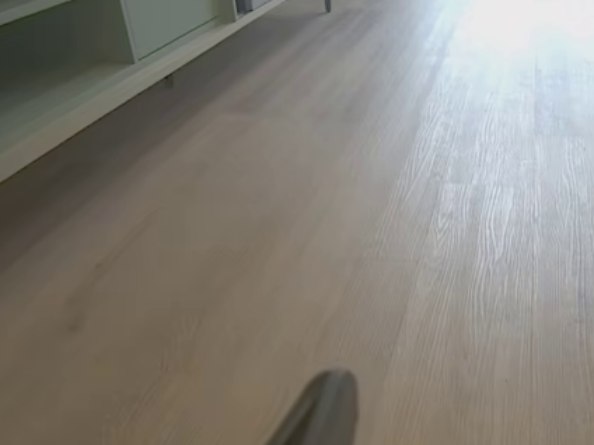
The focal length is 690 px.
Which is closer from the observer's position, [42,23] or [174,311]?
[174,311]

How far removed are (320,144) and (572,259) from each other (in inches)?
26.57

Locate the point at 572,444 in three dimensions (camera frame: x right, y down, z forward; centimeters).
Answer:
(29.6, 24.7, 70.0)

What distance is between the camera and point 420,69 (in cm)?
200.1

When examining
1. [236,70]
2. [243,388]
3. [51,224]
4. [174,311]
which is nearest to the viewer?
[243,388]

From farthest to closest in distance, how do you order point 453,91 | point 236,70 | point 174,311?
point 236,70, point 453,91, point 174,311

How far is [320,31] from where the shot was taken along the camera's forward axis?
241.4cm

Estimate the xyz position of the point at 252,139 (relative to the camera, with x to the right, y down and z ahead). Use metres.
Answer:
(-0.087, -0.176, 1.608)

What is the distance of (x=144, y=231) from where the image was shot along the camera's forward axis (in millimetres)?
1270

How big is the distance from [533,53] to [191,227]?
1320 millimetres

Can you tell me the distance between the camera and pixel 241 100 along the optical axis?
1855mm

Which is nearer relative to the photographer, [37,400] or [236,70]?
[37,400]

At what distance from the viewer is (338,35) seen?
7.789 feet

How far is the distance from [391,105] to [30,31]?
2.426 ft

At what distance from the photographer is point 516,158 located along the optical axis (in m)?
1.408

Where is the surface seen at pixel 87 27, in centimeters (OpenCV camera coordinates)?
(-35.9, -34.6, 144.5)

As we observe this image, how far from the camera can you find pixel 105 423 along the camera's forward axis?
858 millimetres

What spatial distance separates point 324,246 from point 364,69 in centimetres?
99.4

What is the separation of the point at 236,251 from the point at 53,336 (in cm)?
28.5

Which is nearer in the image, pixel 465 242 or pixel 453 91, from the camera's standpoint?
pixel 465 242

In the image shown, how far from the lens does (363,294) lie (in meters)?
1.020

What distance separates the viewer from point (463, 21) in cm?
250.6

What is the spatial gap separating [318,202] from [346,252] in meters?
0.192
